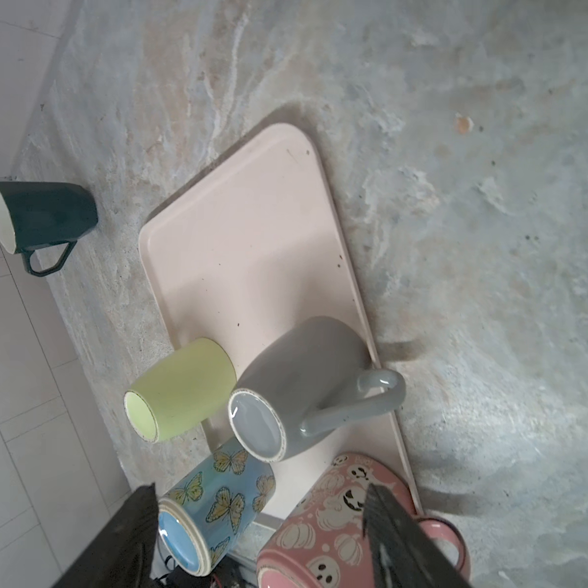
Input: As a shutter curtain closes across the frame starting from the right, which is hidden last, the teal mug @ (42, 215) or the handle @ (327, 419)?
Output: the teal mug
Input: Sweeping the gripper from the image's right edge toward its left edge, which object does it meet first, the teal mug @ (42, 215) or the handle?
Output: the handle
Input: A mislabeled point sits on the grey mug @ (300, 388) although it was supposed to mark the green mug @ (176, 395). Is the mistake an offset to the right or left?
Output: right
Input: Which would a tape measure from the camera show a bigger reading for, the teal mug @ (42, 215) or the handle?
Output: the teal mug
